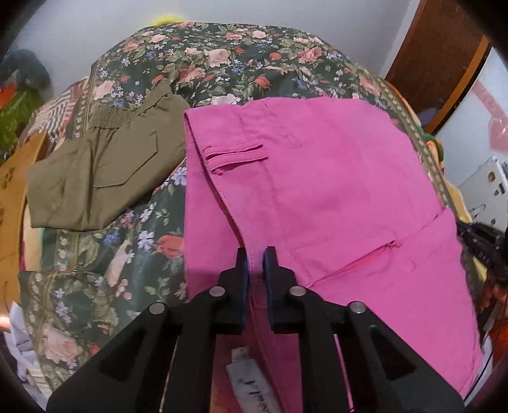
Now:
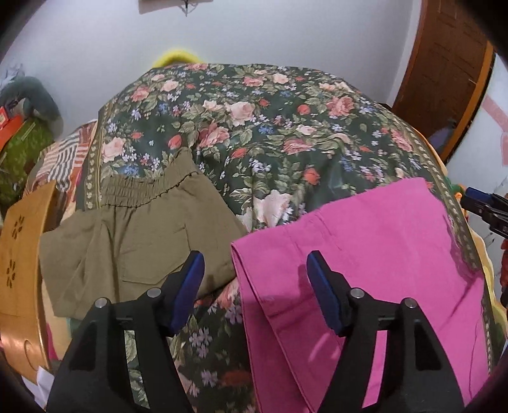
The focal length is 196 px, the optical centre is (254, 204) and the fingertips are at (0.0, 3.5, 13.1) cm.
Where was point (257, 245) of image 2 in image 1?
[205, 113]
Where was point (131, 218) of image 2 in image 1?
[112, 137]
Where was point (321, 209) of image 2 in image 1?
[266, 99]
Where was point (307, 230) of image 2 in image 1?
[251, 108]
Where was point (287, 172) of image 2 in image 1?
[244, 83]
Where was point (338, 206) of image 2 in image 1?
[283, 100]
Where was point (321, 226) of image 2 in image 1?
[265, 108]
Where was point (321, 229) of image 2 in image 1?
[264, 110]
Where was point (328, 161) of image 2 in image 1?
[280, 76]
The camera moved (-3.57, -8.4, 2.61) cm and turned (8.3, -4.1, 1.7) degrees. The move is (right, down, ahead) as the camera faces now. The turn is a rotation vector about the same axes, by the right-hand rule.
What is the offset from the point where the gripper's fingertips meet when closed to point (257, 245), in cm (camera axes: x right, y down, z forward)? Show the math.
Match in image 1: (205, 113)
Lens distortion: too large to triangulate
Depth ≈ 14.1 cm
Right of the camera = (x - centre x) · depth / focal length = (257 - 254) · 14.1 / 196 = 0.2 cm
Down from the camera = (y - centre y) · depth / focal length = (245 - 204) · 14.1 / 196 = 2.9 cm
Offset = (right, down, depth) - fingertips = (0.2, 2.9, 14.1) - (0.0, 3.5, 13.1) = (0.2, -0.6, 1.0) cm
If I closed now, would that point be between the fingertips? maybe
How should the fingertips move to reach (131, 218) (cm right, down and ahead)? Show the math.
Match in image 1: (112, 137)
Lens distortion: too large to triangulate
Depth ≈ 24.0 cm
Right of the camera ≈ -17.7 cm
Down from the camera ≈ 1.9 cm
Offset = (right, down, depth) - fingertips = (-17.7, 1.9, 24.0) - (0.0, 3.5, 13.1) = (-17.7, -1.6, 10.9) cm
If I closed now, would that point be between the fingertips? no
